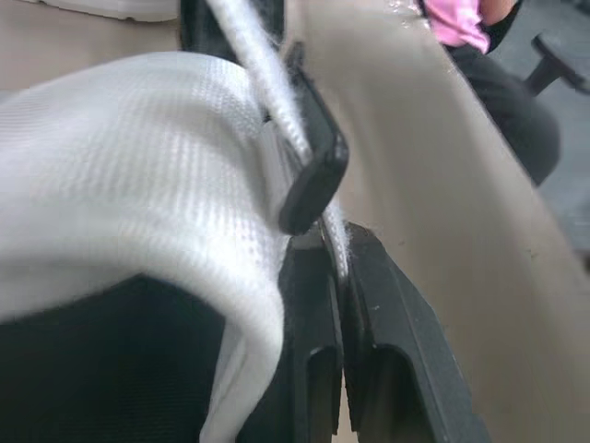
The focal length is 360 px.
### How far from the camera would you say the surface at (548,307) is?
15.2 cm

### Has the surface at (361,16) got more than 19 cm of space between it and the camera?
Yes

### Looking at this photo, what's the depth of the surface at (430,200)?
17.8 cm

### Which lies at the greater depth: the surface at (81,55) or the surface at (147,269)?
The surface at (81,55)

